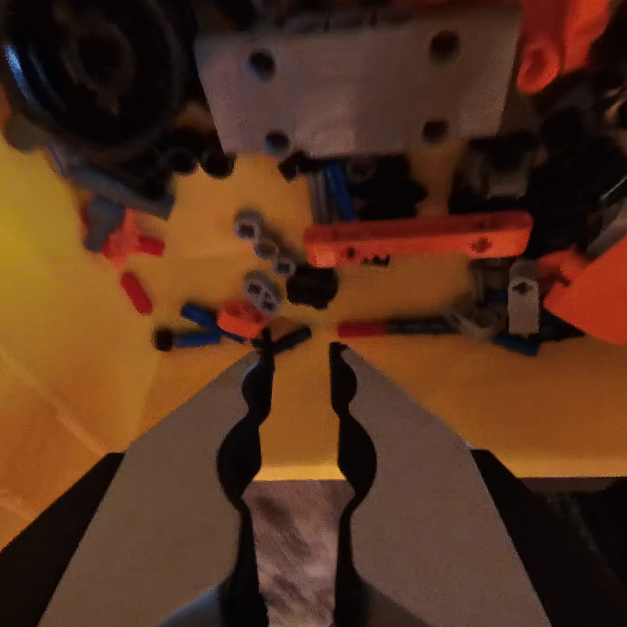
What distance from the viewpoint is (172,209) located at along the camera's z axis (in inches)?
5.63

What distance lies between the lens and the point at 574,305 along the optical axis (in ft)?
0.448

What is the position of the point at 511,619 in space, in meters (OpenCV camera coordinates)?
(0.026, 0.040, 0.061)

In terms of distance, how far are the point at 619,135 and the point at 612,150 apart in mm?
16

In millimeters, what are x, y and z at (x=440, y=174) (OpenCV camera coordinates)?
(31, -32, 132)

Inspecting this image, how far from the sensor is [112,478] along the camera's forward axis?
0.279ft

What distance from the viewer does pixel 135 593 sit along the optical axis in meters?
0.064

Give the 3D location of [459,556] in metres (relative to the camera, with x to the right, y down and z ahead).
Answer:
(0.021, 0.036, 0.070)

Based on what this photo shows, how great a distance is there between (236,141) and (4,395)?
75mm

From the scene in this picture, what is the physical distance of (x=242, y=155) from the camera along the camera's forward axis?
0.429 feet

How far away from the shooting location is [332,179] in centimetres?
12.9

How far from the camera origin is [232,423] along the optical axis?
9.9cm

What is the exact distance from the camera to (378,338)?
17.5cm

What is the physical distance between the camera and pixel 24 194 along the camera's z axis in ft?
0.399
